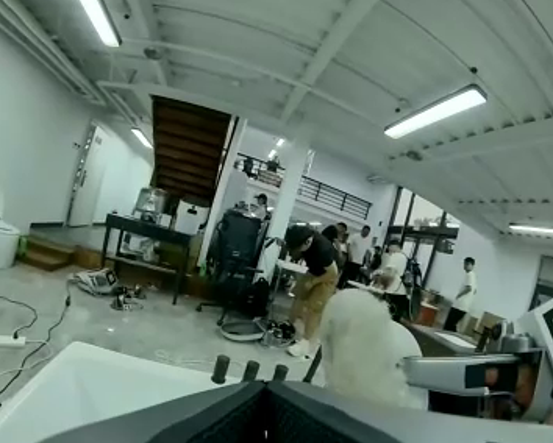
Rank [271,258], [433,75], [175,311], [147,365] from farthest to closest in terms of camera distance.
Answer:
1. [271,258]
2. [175,311]
3. [433,75]
4. [147,365]

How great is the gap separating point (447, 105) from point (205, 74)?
2.631 m

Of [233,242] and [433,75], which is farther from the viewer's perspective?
[233,242]

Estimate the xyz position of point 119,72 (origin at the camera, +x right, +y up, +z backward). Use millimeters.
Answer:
(-1970, 2028, -2546)

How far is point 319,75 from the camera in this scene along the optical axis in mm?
2135

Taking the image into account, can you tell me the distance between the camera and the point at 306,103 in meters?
2.953

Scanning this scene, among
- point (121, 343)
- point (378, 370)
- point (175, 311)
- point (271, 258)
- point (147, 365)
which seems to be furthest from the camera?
point (271, 258)

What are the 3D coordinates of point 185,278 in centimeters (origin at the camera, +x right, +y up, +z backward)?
(-117.6, -71.1, -283.8)

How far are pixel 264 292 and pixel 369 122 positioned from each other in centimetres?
254.0

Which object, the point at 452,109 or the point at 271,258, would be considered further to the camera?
the point at 271,258

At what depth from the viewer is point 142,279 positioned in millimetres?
2703

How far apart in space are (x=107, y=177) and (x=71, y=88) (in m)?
2.384

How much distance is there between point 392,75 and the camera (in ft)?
6.514

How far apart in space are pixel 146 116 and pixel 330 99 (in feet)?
11.226

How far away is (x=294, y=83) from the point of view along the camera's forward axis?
225.1 centimetres

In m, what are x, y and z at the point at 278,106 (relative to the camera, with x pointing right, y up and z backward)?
(0.042, 1.562, -3.142)

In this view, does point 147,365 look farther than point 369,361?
Yes

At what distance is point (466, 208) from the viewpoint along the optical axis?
395.0cm

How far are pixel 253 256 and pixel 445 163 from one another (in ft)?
10.133

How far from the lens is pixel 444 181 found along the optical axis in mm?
3545

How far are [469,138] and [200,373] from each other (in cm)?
323.5

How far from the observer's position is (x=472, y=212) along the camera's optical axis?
3.929 metres

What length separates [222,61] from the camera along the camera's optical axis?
2.444 meters
